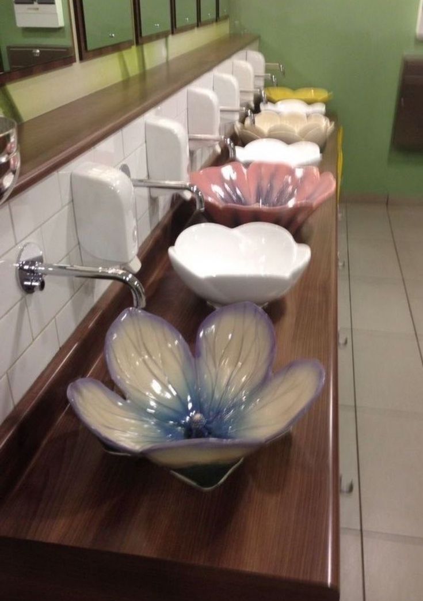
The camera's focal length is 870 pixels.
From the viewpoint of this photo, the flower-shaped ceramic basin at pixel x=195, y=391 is 1.67 m away.
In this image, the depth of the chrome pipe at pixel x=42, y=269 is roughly 1.57 m.
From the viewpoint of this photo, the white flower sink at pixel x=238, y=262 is 2.10 m away.
